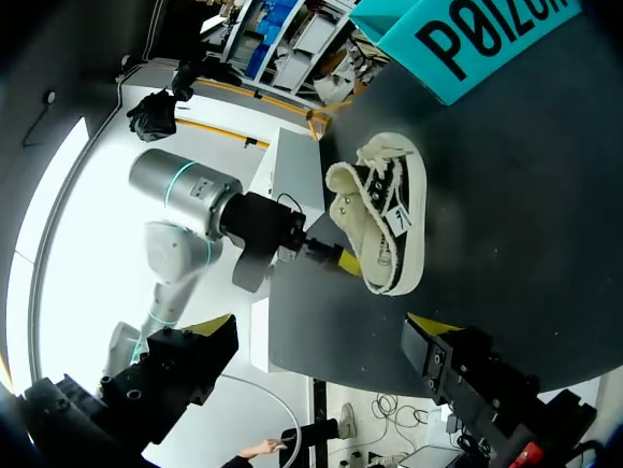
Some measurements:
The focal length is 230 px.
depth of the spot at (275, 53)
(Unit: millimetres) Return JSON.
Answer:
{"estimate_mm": 1712}
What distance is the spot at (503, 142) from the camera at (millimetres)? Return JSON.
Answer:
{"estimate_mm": 184}
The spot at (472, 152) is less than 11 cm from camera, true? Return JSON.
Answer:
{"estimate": false}
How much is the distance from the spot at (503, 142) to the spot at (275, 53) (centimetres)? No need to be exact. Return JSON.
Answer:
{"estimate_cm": 235}
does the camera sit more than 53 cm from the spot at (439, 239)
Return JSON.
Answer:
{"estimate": false}
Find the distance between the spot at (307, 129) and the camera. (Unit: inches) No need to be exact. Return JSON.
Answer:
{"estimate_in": 88}
